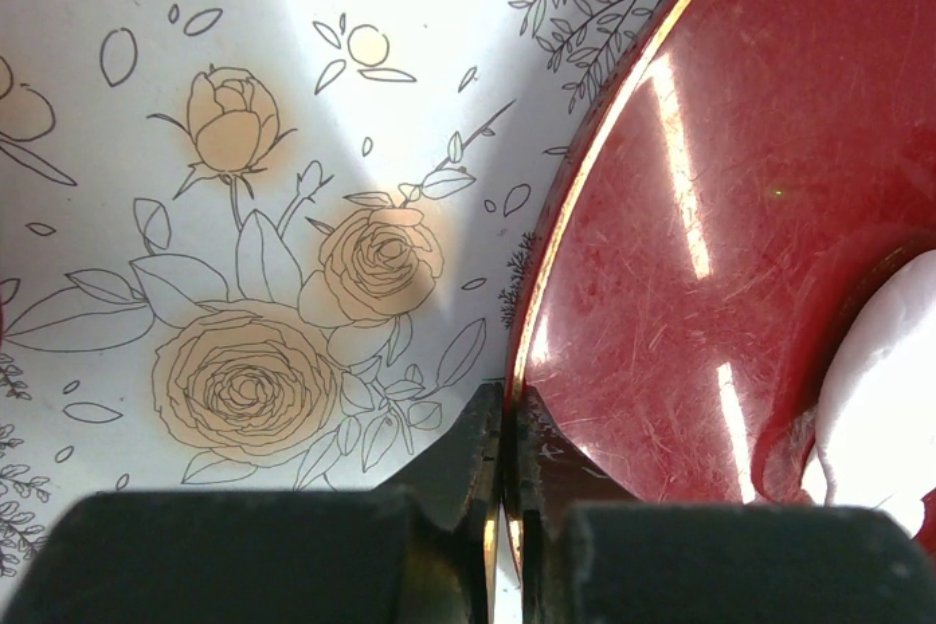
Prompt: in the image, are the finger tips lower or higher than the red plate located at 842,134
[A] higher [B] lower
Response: B

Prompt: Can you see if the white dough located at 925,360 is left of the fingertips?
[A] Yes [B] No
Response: B

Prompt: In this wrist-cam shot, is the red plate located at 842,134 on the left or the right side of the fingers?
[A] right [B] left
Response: A

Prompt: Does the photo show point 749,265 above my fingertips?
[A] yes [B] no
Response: A

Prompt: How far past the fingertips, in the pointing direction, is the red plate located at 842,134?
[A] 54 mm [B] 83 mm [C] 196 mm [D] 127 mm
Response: A

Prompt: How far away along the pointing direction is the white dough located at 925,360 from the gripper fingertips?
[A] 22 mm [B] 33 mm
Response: A

